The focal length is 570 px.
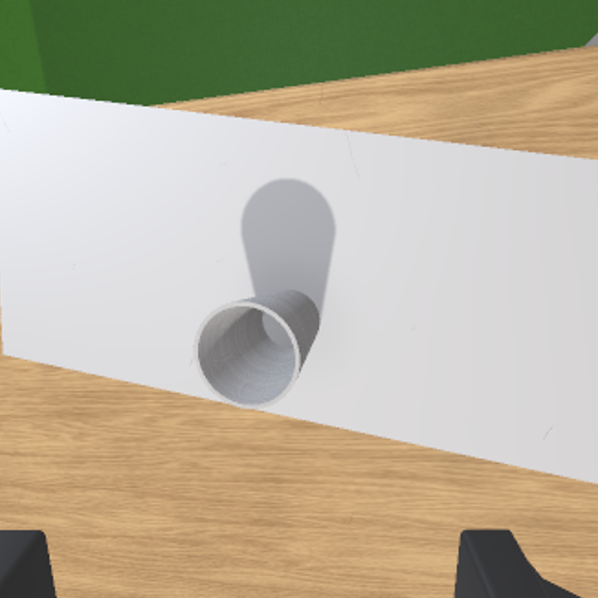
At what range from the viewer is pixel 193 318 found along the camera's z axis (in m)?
0.495

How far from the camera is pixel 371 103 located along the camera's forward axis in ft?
1.409

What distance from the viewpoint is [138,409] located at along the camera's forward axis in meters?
0.527

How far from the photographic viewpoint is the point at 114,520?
55.8 cm

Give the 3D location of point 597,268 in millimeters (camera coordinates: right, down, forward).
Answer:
(212, -20, 410)

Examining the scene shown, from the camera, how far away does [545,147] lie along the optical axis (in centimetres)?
40.6

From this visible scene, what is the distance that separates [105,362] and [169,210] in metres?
0.155

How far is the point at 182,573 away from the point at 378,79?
1.575 ft

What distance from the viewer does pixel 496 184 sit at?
1.369 feet

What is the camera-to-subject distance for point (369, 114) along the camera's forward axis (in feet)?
1.414

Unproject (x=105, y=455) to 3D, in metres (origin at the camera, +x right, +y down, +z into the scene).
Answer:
(-0.189, 0.154, 0.546)

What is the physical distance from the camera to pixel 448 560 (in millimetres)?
477
